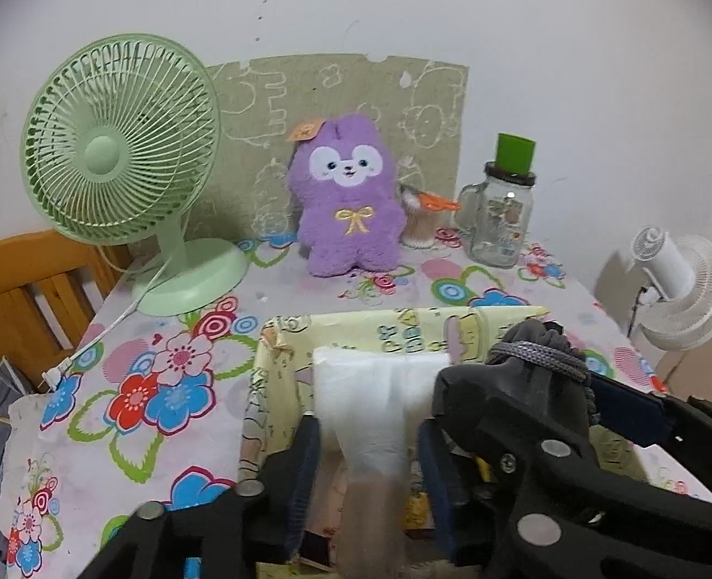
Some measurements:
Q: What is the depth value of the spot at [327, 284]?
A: About 41.7 centimeters.
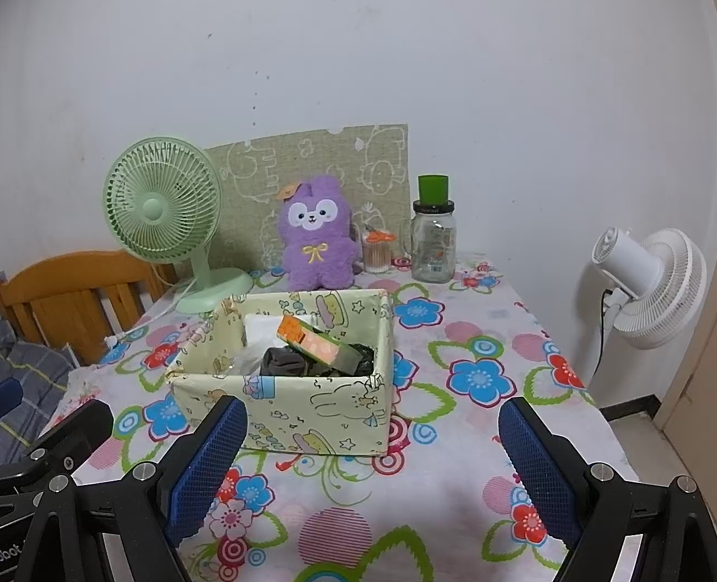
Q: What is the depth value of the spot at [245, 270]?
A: About 75.4 centimeters.
